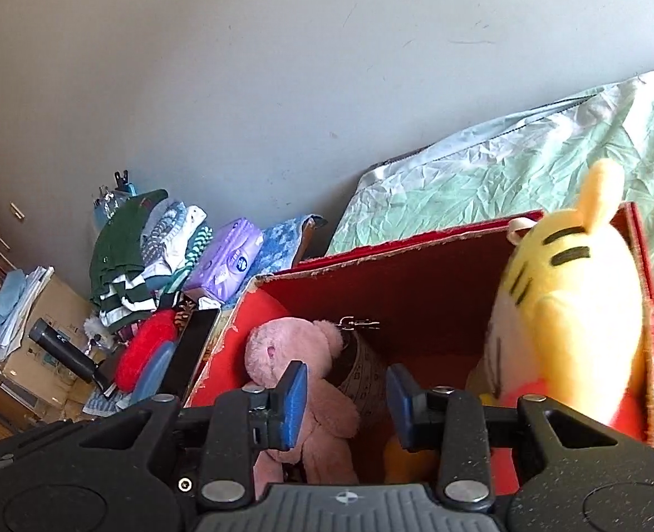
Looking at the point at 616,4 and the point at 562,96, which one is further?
the point at 562,96

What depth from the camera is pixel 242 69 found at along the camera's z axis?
658mm

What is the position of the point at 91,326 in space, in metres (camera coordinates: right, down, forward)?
(-0.620, 0.155, 0.958)

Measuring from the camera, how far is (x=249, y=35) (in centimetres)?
60.2

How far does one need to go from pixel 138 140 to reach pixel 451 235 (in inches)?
33.82

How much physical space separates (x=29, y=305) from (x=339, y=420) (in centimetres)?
121.1

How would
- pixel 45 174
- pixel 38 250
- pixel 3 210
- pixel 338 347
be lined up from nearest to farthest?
pixel 338 347 → pixel 45 174 → pixel 3 210 → pixel 38 250

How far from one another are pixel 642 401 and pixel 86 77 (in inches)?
42.01

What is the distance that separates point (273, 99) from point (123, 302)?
18.34 inches

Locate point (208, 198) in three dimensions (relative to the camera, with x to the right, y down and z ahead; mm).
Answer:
(-278, -157, 940)

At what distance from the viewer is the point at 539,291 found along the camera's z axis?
14.8cm

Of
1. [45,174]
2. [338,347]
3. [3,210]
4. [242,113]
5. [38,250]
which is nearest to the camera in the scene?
[338,347]

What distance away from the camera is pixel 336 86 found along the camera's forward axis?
62.9cm

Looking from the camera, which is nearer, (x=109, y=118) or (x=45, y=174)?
(x=109, y=118)

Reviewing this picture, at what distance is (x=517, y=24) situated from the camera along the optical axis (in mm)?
449

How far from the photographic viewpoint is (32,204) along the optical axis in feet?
4.362

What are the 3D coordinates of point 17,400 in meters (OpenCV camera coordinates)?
(-2.927, 1.243, 2.945)

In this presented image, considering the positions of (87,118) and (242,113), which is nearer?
(242,113)

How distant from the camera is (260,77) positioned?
0.659 meters

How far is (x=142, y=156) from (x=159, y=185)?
8.7cm

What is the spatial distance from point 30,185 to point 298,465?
148.9 cm

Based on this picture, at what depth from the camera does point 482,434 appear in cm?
7.2

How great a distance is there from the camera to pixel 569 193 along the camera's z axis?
384mm
